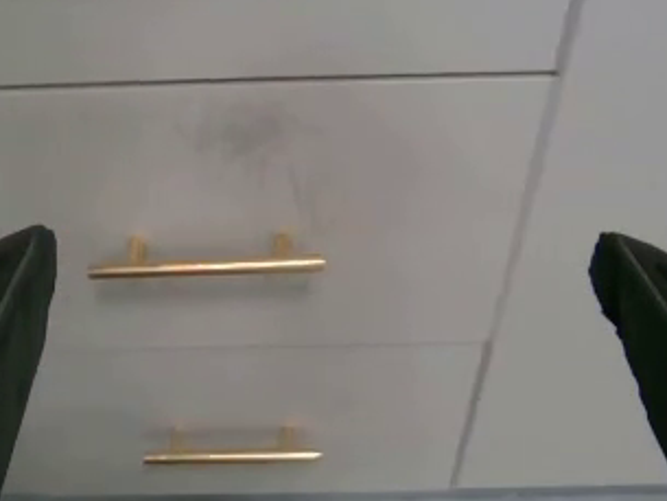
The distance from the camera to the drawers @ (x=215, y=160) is 18.0in.
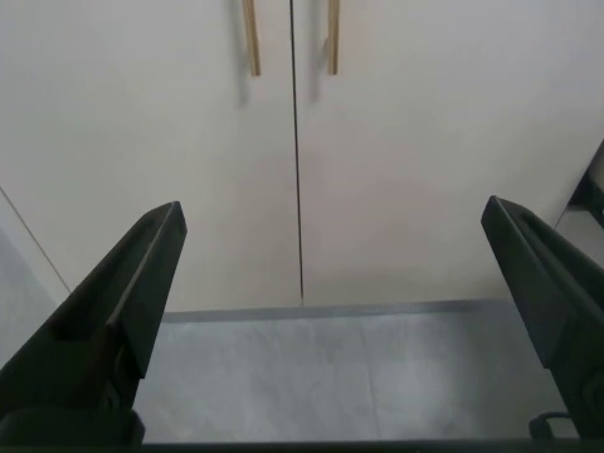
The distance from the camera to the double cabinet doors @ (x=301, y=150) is 21.2in.
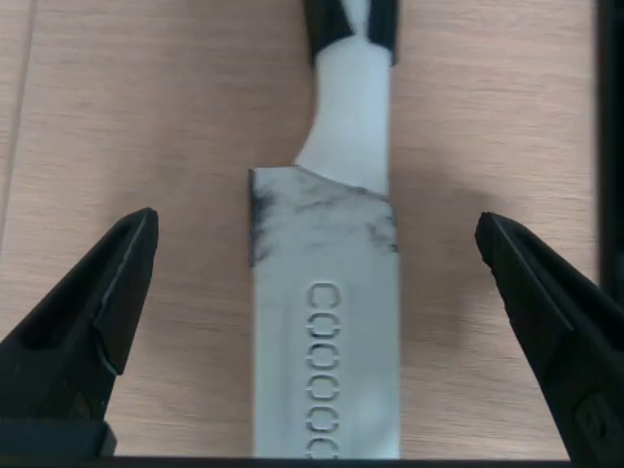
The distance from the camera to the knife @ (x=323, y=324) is 5.0in.
